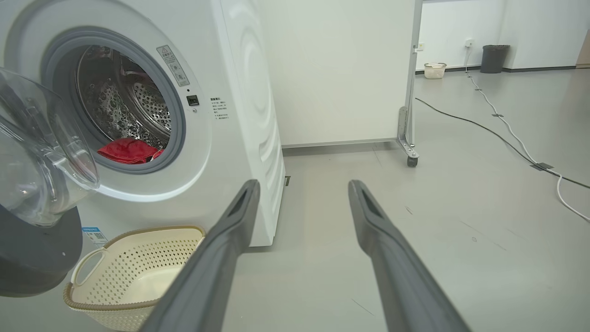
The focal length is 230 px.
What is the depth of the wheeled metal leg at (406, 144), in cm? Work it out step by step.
Actual size: about 25.7 cm
Endpoints: (399, 113), (412, 166)
Size in pixels = sqrt((412 - 399)^2 + (166 - 113)^2) = 55 px
Depth = focal length * actual size / size in pixels = 230 * 25.7 / 55 = 107.5 cm
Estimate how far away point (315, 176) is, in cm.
104.0
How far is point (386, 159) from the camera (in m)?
1.089
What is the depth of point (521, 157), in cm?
95.0
